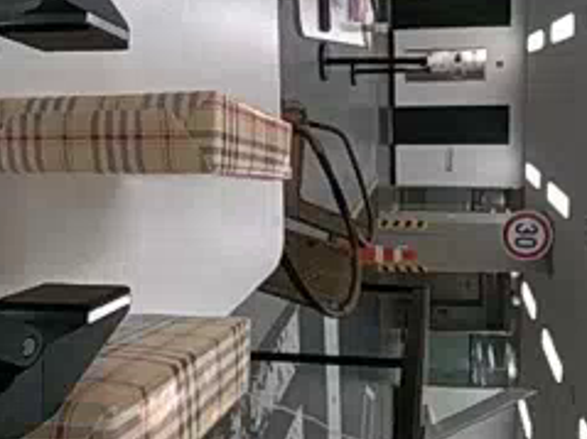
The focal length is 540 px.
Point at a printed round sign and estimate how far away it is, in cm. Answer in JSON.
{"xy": [526, 236], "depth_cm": 480.1}
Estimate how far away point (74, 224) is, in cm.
30.4
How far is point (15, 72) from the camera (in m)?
0.265
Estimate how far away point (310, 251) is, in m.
1.672
